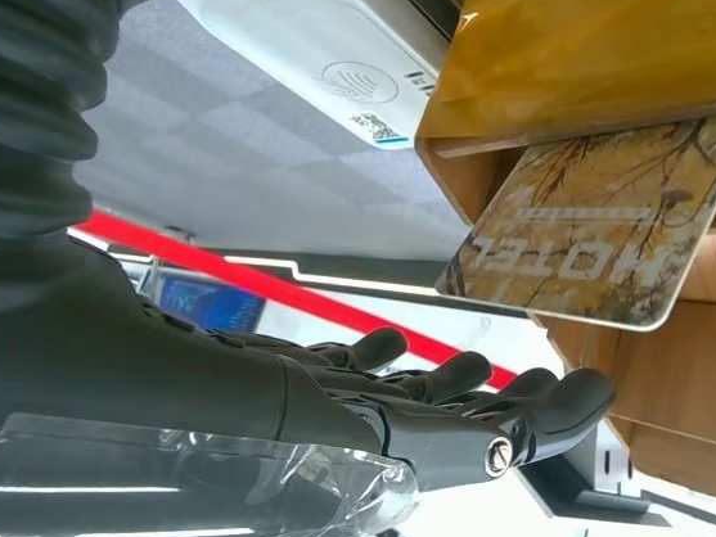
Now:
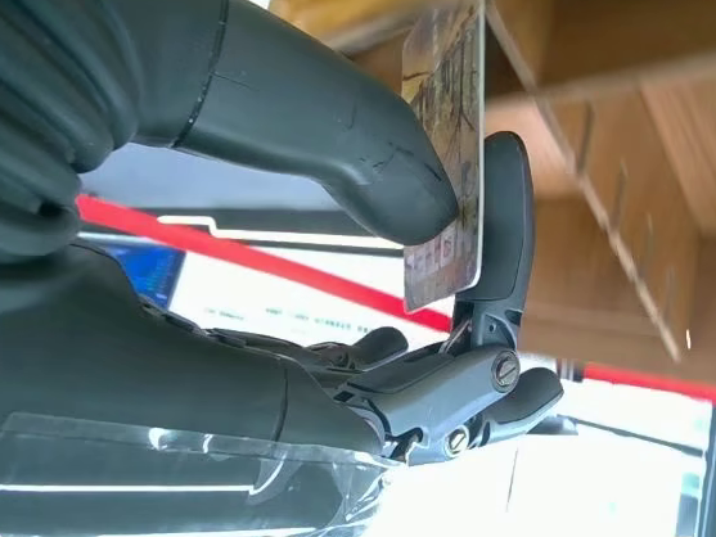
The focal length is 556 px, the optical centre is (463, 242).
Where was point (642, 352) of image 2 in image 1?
out of view
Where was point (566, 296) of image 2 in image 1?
out of view
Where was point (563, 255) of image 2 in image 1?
out of view
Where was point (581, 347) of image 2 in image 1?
out of view
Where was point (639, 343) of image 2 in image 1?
out of view
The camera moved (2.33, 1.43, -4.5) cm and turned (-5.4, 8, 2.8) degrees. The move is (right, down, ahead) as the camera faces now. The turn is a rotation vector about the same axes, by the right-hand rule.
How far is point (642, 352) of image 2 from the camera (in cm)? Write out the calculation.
Match in image 1: out of view, so can't triangulate
Depth by eye ≈ 24.8 cm
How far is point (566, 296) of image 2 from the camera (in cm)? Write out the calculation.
Match in image 1: out of view, so can't triangulate
Depth by eye ≈ 25.1 cm
